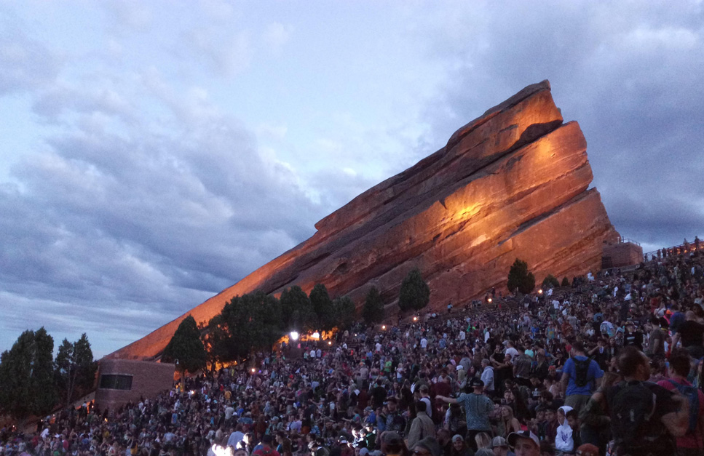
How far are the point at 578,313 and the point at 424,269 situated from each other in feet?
110

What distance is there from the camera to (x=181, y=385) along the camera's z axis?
1460 inches

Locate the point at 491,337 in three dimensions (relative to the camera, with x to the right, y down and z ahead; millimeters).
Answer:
(4072, 3203, 16266)

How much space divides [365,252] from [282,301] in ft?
35.8

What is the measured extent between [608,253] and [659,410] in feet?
178

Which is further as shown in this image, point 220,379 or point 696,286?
point 220,379

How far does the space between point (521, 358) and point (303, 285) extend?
45.7m

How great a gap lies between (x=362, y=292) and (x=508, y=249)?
46.9 feet

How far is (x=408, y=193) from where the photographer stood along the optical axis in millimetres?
65125

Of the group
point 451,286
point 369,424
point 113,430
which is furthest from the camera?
point 451,286

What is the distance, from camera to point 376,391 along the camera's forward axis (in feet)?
44.1

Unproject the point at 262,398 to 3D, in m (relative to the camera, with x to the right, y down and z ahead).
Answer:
(-3.26, 6.22, 20.31)

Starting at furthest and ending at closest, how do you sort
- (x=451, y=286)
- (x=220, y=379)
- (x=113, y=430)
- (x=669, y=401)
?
(x=451, y=286), (x=220, y=379), (x=113, y=430), (x=669, y=401)

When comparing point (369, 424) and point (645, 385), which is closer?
point (645, 385)

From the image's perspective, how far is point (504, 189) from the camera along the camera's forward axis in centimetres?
5506

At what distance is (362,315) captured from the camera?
51.8 m

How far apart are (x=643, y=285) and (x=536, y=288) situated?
28915 millimetres

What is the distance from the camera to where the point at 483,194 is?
5475 cm

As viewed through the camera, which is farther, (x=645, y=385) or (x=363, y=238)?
(x=363, y=238)

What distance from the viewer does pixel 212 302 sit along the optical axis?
6294 centimetres

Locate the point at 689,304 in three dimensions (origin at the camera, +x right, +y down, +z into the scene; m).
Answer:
(7.33, 1.66, 12.12)

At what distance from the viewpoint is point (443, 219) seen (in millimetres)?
54469

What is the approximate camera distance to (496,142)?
58.2 meters
